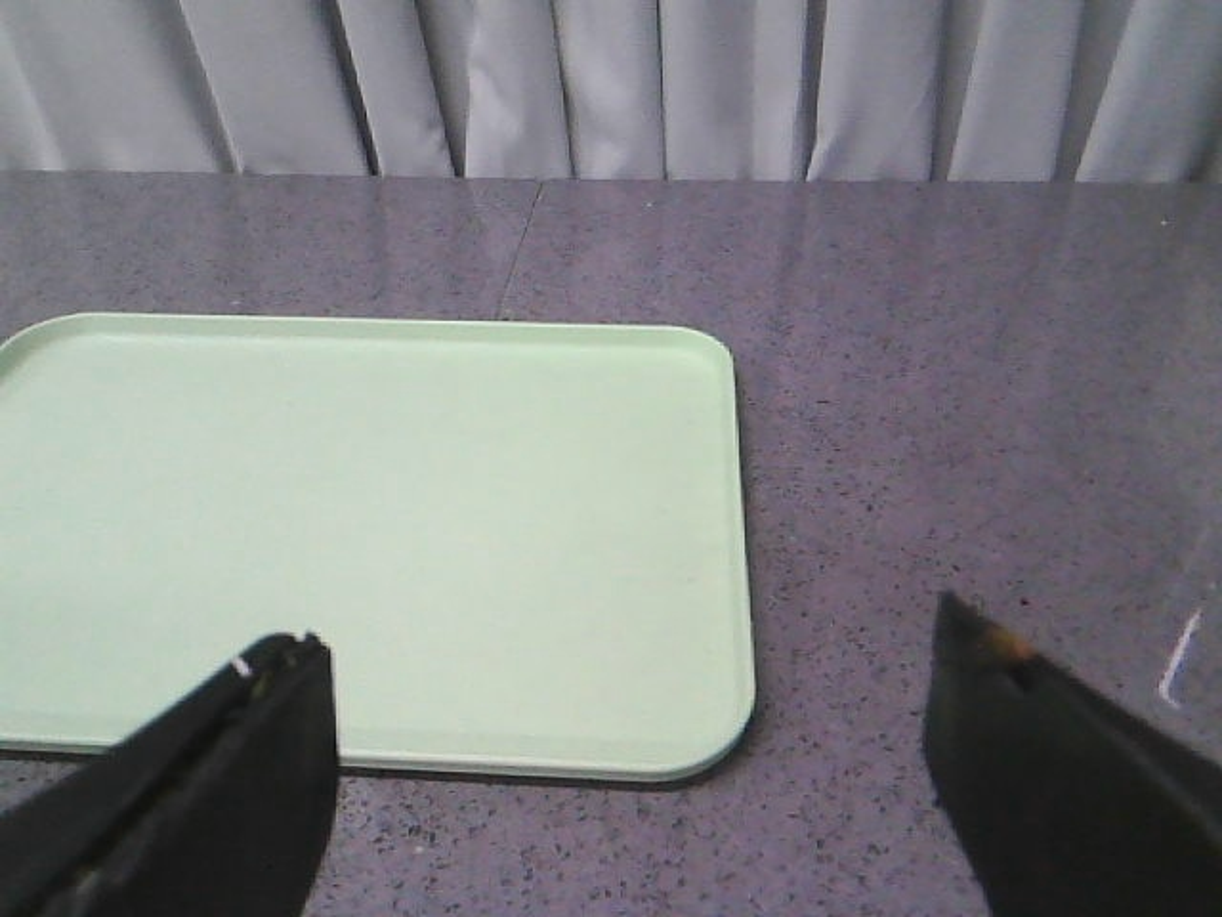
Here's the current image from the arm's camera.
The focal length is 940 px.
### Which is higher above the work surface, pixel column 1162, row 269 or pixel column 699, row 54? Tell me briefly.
It's pixel column 699, row 54.

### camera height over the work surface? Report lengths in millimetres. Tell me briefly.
It's 264 millimetres up.

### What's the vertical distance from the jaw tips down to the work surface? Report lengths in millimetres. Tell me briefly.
The drop is 169 millimetres.

